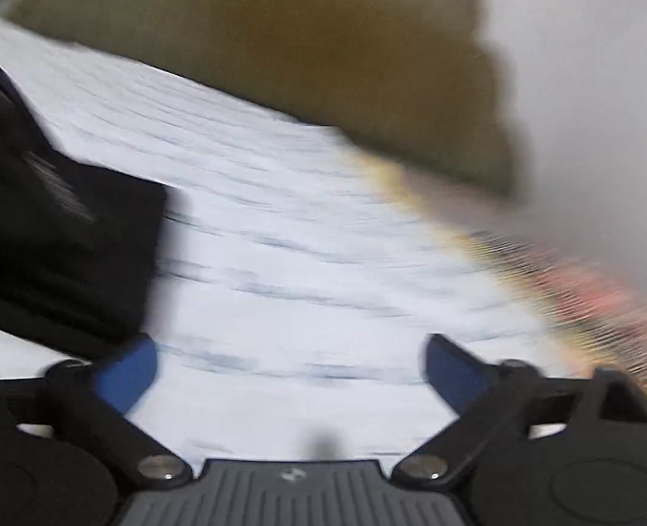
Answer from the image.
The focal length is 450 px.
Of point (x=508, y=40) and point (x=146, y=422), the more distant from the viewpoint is point (x=508, y=40).
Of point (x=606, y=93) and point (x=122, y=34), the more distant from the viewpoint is point (x=606, y=93).
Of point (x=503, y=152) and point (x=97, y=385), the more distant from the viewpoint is point (x=503, y=152).
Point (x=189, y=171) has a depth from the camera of 41.5 cm.
